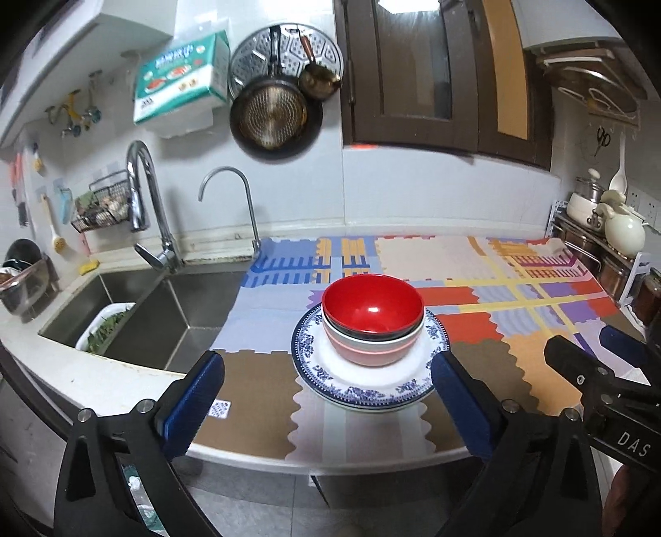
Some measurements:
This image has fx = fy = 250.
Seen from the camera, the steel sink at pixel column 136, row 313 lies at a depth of 19.4 inches.
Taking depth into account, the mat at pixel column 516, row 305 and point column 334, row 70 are 25.8 inches apart.
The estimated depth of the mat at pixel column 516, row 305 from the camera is 15.9 inches.
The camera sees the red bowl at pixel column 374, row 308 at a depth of 13.4 inches.
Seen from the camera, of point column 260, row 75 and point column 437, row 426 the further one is point column 260, row 75.
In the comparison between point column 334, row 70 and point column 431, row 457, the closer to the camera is point column 431, row 457.
